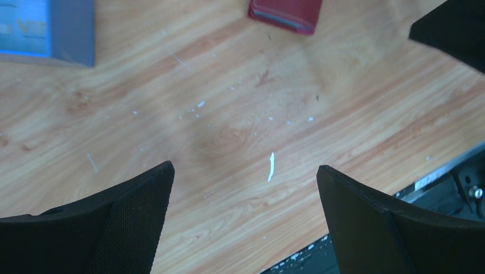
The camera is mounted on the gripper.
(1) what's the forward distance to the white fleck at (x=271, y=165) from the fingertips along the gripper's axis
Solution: 80 millimetres
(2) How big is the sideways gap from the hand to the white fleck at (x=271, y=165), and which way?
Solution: 27 millimetres to the right
